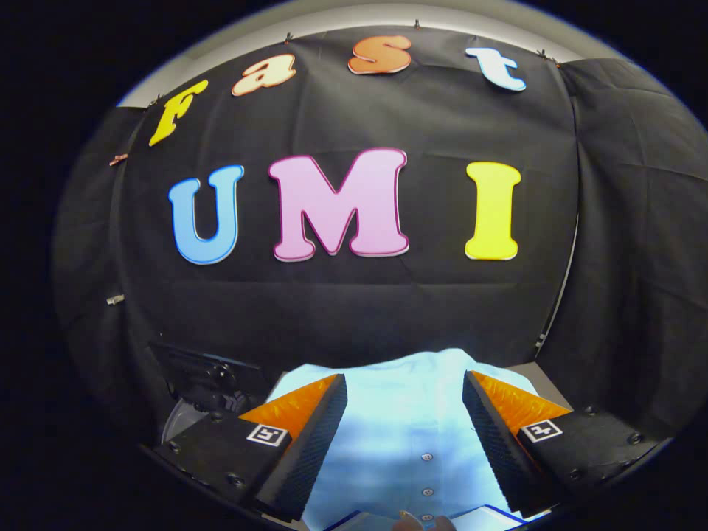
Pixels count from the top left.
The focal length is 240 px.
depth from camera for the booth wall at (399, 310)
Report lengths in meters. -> roughly 0.631 meters
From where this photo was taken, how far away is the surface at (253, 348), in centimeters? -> roughly 72.4 centimeters
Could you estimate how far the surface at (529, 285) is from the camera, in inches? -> roughly 22.2 inches
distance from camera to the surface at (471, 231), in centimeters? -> roughly 55.7 centimeters
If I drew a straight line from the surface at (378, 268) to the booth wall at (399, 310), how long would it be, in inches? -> roughly 5.7 inches
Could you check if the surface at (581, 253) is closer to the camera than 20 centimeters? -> no
